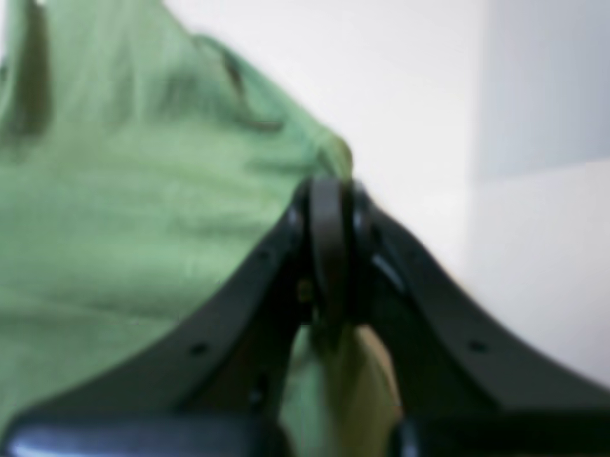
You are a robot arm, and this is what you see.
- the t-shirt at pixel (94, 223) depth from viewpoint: 16.6 centimeters
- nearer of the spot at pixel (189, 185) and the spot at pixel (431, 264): the spot at pixel (431, 264)
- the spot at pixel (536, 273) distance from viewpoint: 16.4 centimeters
